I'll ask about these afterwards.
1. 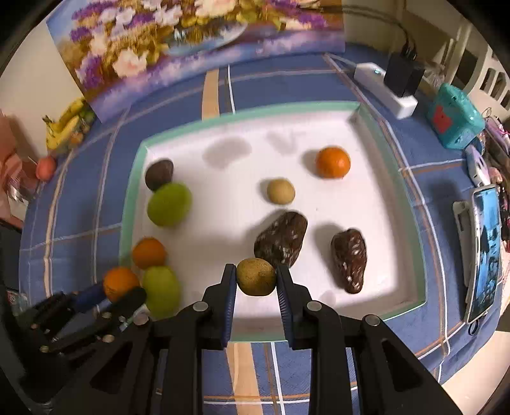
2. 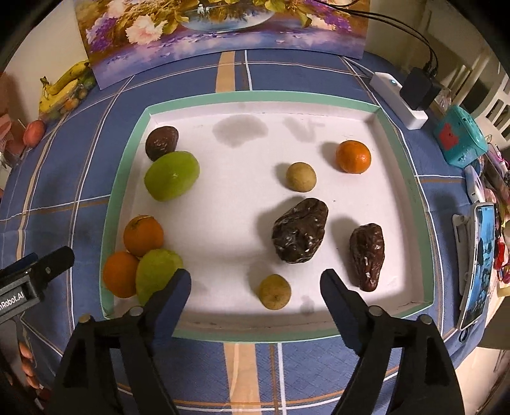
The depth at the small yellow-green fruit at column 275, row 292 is 13 cm.
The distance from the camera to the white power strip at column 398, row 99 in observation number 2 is 20 cm.
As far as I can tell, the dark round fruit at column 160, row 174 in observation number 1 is 19 cm from the camera.
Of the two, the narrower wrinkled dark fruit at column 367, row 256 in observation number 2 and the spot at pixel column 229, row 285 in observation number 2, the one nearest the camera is the narrower wrinkled dark fruit at column 367, row 256 in observation number 2.
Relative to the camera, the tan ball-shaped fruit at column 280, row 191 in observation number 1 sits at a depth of 17 cm.
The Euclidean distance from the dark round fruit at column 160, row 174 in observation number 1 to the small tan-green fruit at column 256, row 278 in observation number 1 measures 16 cm.
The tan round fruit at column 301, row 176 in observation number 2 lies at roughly 15 cm from the camera.
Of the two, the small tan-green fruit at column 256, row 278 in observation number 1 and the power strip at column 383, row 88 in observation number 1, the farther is the power strip.
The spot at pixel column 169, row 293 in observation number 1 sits 15 cm from the camera.
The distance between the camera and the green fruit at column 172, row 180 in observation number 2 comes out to 14 cm.
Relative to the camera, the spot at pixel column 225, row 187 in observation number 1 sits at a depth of 20 cm.
